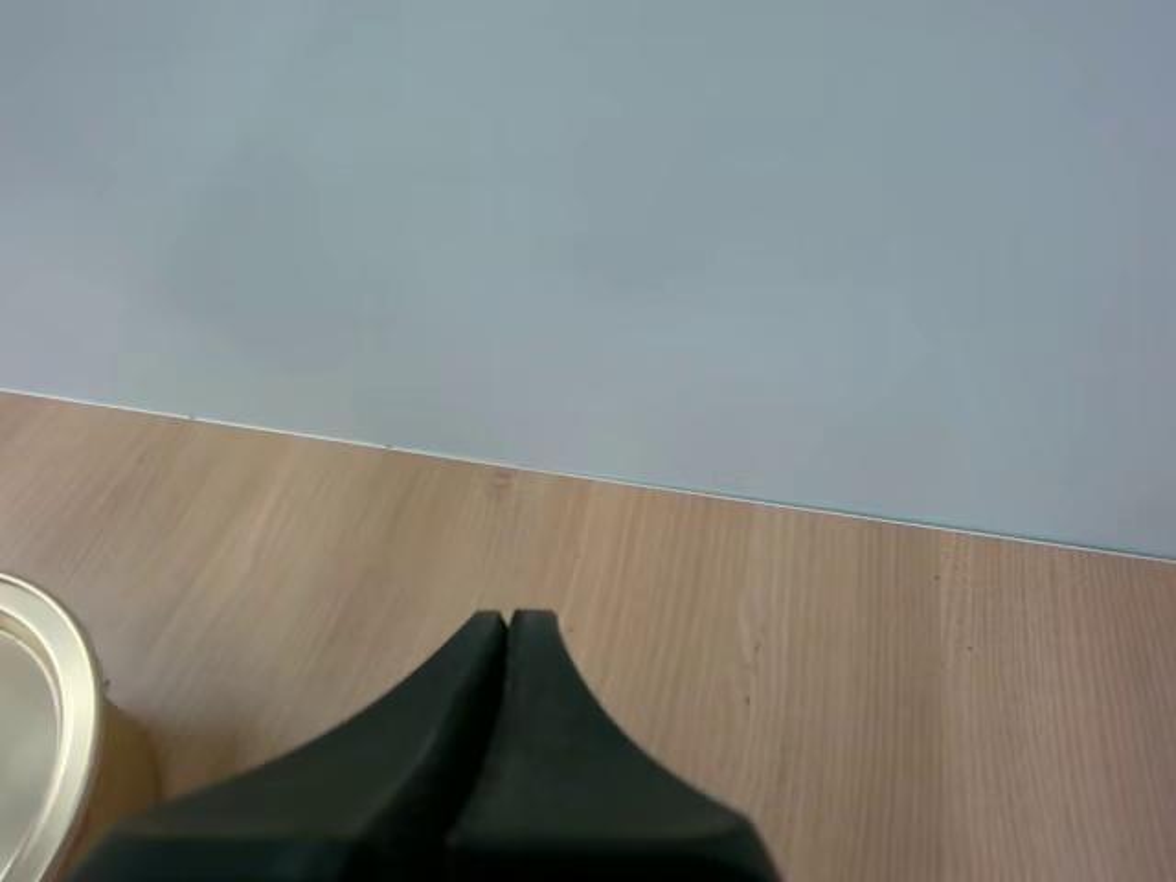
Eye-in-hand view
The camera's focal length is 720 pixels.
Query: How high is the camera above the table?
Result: It's 29.7 centimetres up.
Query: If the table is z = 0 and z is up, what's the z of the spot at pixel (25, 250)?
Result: Its height is 12.4 centimetres.
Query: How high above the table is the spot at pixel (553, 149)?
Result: Its height is 18.3 centimetres.
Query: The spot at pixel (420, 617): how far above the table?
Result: It's 0.0 centimetres up.
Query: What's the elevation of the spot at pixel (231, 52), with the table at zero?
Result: It's 21.5 centimetres up.
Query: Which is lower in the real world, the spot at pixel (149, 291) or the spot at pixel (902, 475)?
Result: It's the spot at pixel (902, 475).
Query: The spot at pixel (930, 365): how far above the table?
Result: It's 10.4 centimetres up.
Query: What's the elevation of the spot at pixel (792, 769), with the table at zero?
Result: It's 0.0 centimetres up.
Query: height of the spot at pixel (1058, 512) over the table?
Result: It's 2.5 centimetres up.
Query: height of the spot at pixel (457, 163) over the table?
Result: Its height is 17.7 centimetres.
